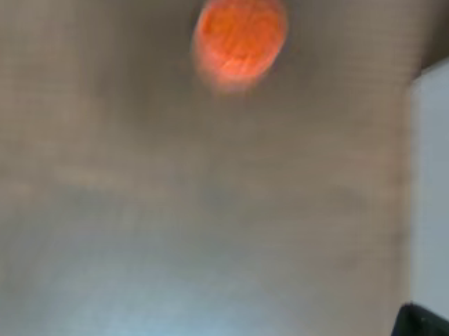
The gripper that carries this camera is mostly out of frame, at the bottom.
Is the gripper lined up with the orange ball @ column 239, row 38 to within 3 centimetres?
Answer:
No
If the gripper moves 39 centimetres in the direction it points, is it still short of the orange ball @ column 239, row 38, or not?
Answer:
No
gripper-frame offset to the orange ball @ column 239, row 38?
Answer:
Right: 4.1 centimetres, up: 2.5 centimetres and forward: 20.4 centimetres
